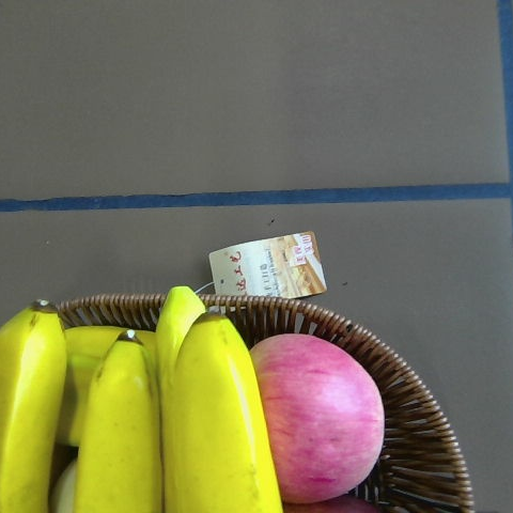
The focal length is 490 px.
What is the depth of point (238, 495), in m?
0.194
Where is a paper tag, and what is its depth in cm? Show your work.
Position in the image: (278, 266)
Opposite edges: (214, 280), (320, 261)
Span in the image = √((320 − 214)² + (280 − 261)²) = 108 px
Physical span ≈ 7.2 cm
Depth = focal length × physical span ÷ span in the image = 490 × 7.2 ÷ 108 = 32.7 cm
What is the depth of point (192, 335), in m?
0.222
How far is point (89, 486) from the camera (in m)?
0.214
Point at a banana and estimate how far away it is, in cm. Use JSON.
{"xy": [3, 464], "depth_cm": 22.0}
